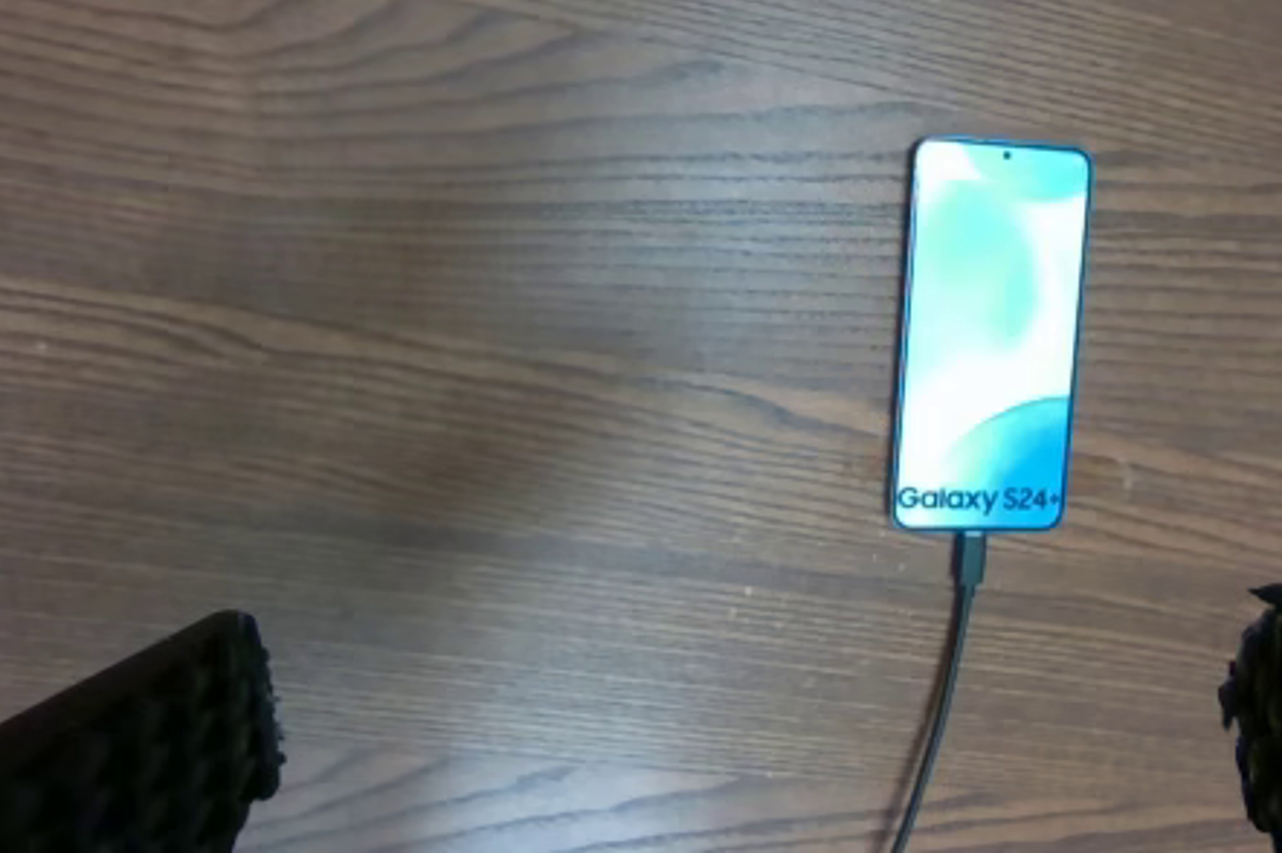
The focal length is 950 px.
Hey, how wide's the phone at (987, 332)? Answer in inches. Somewhere near 2.9 in.
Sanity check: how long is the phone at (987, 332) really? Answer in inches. close to 6.1 in
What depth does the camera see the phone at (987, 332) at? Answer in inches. Close to 14.9 in.
